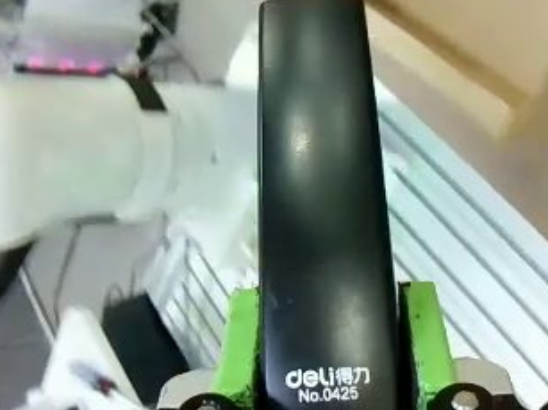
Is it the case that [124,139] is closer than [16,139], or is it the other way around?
[16,139]

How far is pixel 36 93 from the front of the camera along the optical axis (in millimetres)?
417

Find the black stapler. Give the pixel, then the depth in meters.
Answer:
[313,172], 0.138 meters

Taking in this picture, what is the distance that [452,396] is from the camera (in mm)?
109

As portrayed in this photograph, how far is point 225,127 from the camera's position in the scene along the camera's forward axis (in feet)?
1.774

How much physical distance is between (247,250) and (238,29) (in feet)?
4.673

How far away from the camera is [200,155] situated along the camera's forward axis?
1.726ft

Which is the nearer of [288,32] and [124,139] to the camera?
[288,32]

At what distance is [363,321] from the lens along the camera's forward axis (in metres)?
0.128

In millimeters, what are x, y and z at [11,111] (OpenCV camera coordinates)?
(-168, -58, 391)

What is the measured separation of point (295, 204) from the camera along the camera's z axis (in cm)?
13.7

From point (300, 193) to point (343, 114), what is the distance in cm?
2.0

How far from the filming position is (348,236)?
13.3 cm

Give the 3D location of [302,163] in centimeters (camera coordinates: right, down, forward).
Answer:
(0.6, -0.9, 13.9)

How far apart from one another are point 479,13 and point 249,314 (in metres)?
0.267

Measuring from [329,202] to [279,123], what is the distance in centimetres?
2.1

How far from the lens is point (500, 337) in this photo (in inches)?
17.92

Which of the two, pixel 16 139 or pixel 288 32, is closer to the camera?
pixel 288 32
